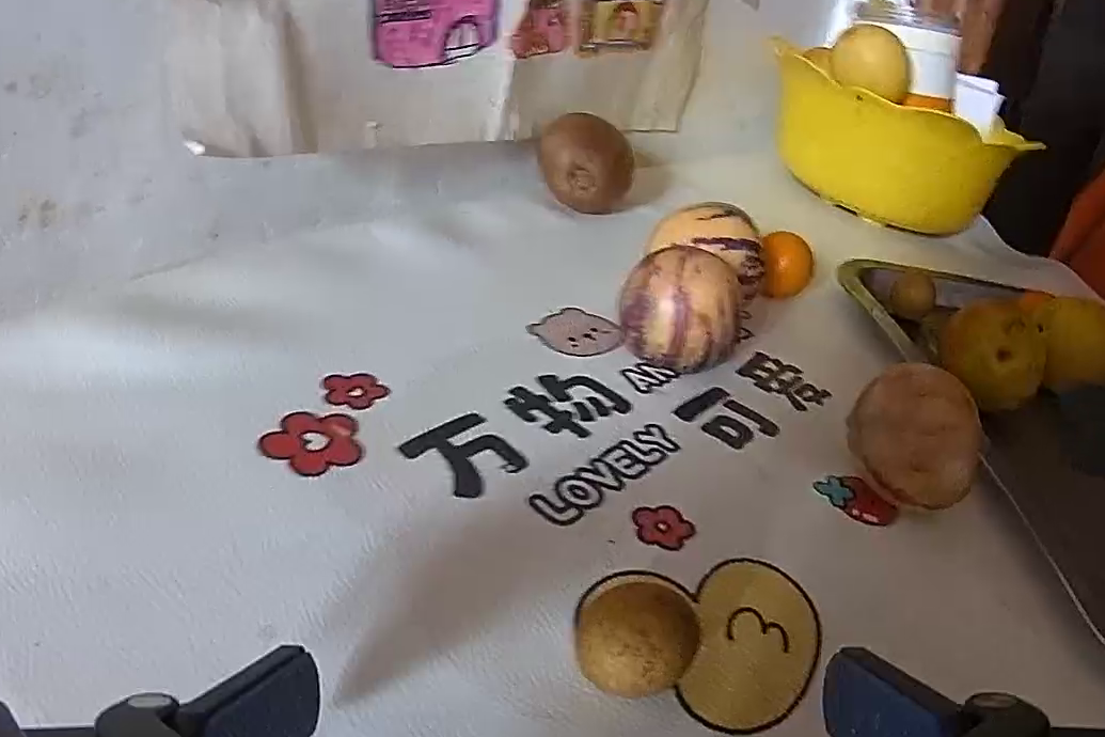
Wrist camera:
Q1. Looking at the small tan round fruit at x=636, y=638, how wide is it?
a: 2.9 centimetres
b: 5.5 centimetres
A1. a: 2.9 centimetres

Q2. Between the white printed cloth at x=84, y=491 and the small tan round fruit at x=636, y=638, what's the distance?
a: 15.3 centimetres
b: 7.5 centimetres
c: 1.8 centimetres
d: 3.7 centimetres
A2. a: 15.3 centimetres

